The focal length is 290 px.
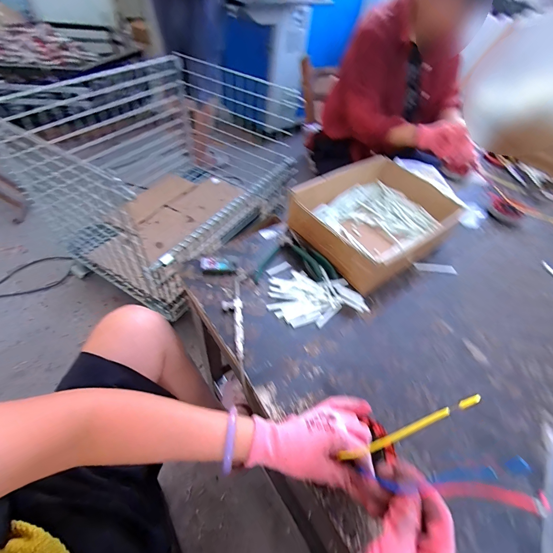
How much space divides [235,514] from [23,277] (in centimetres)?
122.2

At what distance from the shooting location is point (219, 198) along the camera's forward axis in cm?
148.8

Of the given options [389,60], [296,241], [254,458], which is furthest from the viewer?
[389,60]

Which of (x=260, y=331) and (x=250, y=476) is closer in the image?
(x=260, y=331)

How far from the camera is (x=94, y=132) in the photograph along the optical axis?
1.15 meters

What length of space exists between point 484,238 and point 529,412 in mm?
395

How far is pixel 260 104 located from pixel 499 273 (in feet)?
3.69

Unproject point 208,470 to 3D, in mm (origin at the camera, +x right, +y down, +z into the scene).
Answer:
(-190, 544, 823)

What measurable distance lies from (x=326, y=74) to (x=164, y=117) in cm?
74.6

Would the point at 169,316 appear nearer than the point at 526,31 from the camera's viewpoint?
Yes

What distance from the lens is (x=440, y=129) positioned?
0.82 meters

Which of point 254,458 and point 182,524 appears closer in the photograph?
point 254,458

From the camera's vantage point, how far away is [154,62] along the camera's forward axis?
1187 millimetres

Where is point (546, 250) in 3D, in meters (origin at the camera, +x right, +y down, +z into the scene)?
(0.652, -0.064, 0.711)

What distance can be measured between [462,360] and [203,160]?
1610 mm

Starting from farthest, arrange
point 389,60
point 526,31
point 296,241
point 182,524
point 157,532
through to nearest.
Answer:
point 526,31 → point 389,60 → point 182,524 → point 296,241 → point 157,532

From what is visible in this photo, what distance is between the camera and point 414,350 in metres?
0.50

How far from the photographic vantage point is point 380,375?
0.46 meters

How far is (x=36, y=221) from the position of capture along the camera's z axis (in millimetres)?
1101

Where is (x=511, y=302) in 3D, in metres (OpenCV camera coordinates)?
(0.471, 0.052, 0.589)

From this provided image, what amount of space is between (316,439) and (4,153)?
4.060 feet

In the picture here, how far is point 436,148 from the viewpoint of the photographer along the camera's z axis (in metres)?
0.86

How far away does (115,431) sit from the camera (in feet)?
0.95
